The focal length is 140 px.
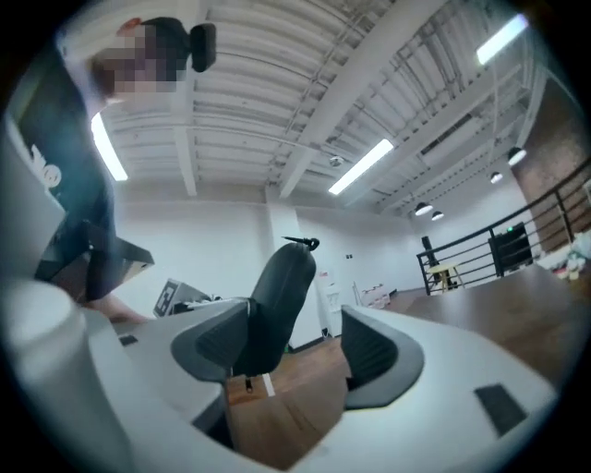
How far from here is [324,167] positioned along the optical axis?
2.63m

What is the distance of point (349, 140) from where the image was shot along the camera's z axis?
2.04 metres

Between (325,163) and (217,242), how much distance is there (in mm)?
2511

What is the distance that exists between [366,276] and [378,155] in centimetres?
279.1

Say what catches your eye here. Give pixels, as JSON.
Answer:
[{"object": "case", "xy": [282, 297]}]

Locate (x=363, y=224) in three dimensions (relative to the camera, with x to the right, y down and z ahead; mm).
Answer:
(2062, -337, 3920)

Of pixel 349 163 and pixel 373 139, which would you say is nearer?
pixel 373 139

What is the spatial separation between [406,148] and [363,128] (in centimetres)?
114.8

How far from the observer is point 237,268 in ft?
7.30

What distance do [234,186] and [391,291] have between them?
493.0 centimetres

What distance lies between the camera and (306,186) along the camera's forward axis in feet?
10.24

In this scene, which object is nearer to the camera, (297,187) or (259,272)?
(259,272)

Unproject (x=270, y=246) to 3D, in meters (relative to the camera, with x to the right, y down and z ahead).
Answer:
(-0.468, 0.207, 2.549)

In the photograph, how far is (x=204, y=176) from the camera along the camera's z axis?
2198mm

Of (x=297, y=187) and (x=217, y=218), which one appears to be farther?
(x=297, y=187)

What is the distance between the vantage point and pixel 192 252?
78.90 inches

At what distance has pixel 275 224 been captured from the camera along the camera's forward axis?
2478 millimetres

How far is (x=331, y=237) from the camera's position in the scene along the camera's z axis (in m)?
3.23
